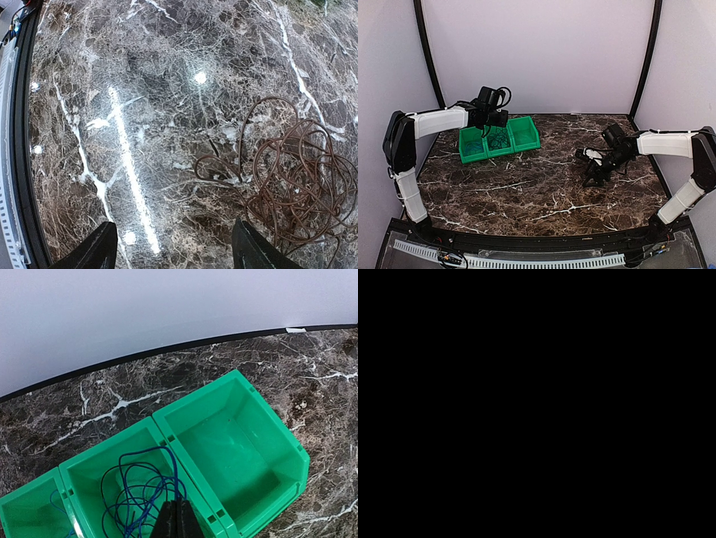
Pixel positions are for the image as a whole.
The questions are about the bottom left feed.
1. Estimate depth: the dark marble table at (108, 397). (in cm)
31.7 cm
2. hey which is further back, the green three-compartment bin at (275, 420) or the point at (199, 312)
the point at (199, 312)
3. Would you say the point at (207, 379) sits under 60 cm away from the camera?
yep
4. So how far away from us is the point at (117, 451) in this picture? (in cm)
20.9 cm
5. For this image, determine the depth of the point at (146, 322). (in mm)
330 mm
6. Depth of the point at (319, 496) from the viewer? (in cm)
22.6 cm
